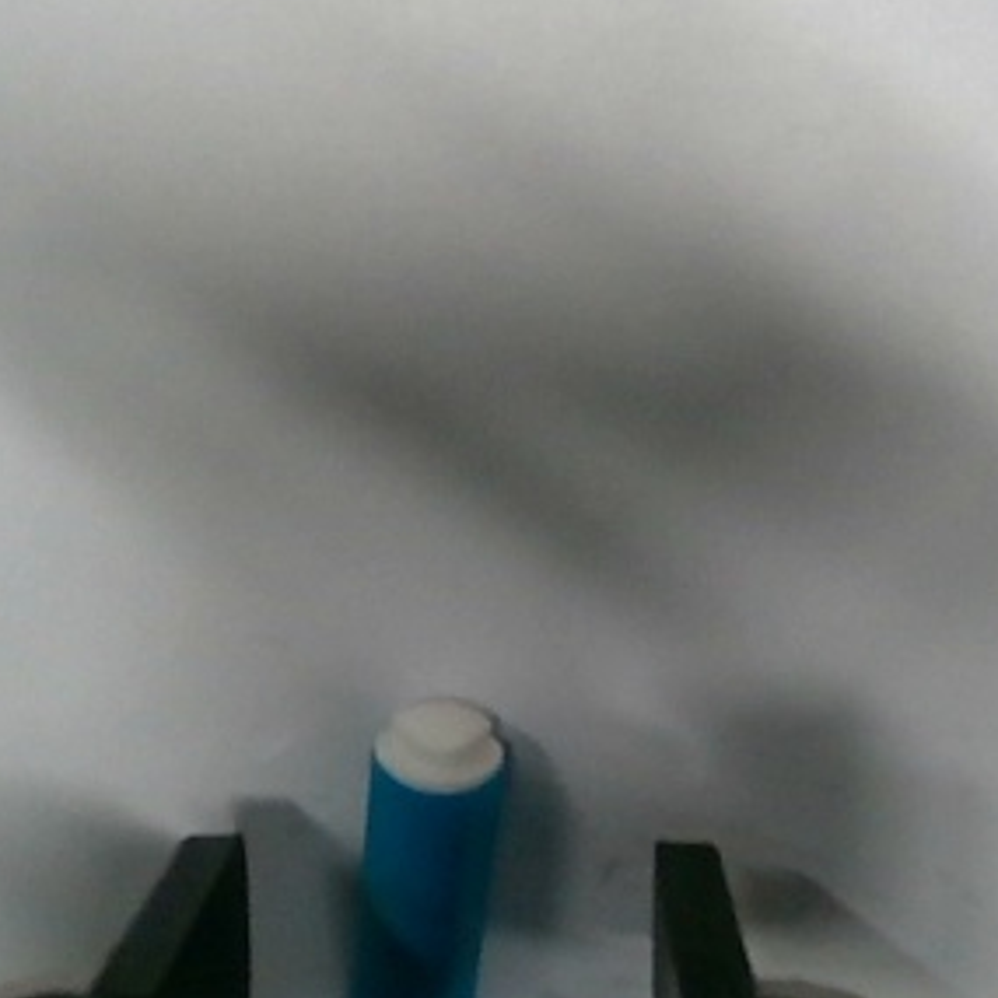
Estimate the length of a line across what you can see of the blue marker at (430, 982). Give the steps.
Actual span ≈ 1.5 cm
Edge pixels: (355, 976), (474, 987)
Apparent span = sqrt((474 - 355)^2 + (987 - 976)^2) = 120 px
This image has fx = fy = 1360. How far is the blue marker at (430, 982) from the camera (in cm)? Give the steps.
Distance = focal length * actual span / apparent span = 1360 * 1.5 / 120 = 17.0 cm
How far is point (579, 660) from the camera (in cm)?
16.6
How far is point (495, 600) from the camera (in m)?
0.165
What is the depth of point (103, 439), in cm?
16.4
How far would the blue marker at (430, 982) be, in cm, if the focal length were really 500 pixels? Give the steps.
Distance = focal length * actual span / apparent span = 500 * 1.5 / 120 = 6.2 cm
